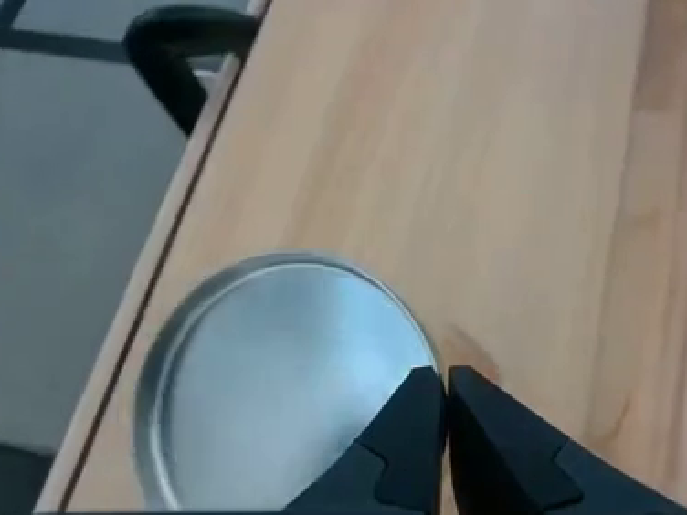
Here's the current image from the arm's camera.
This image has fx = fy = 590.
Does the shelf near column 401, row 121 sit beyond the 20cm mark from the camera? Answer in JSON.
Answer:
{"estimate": true}
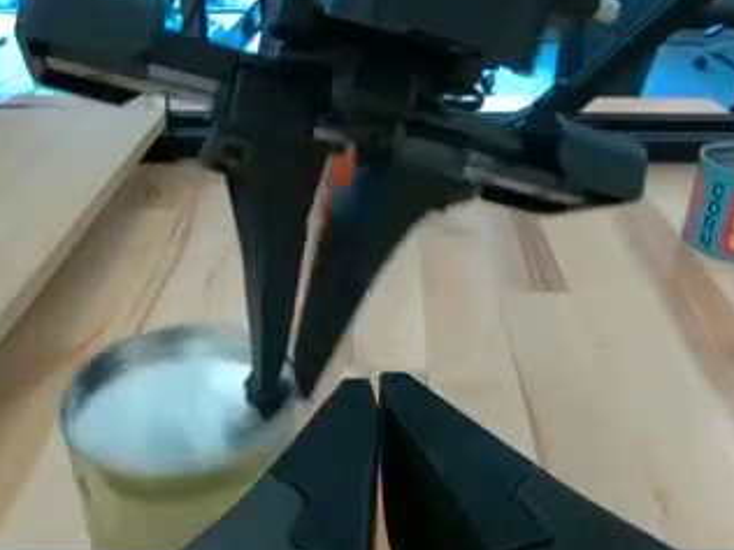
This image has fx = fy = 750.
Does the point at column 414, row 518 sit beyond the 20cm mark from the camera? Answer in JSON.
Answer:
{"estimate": false}
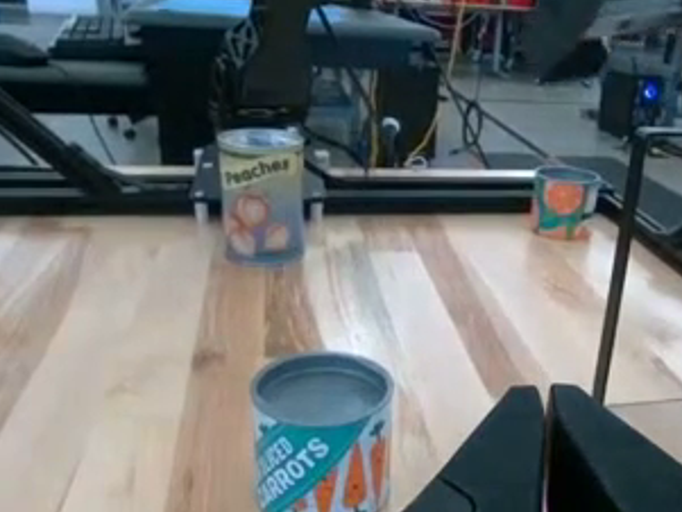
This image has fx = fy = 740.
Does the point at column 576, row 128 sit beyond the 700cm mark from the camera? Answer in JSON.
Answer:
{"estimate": false}
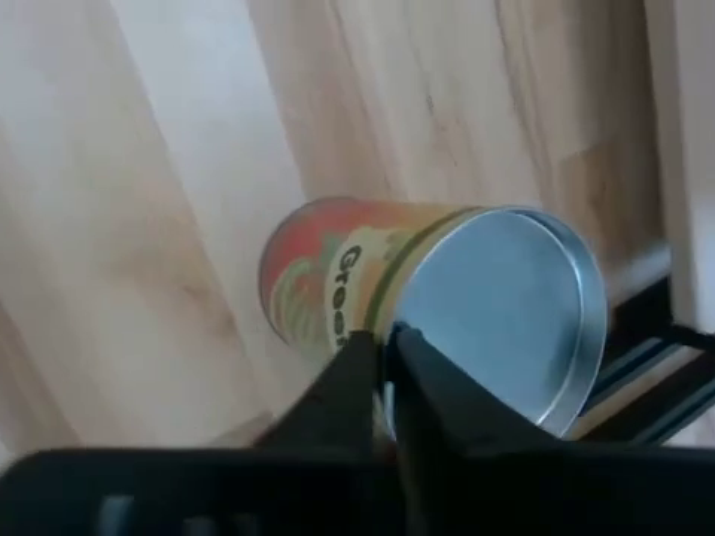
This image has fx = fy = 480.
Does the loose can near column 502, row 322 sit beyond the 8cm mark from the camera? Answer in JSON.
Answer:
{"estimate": true}
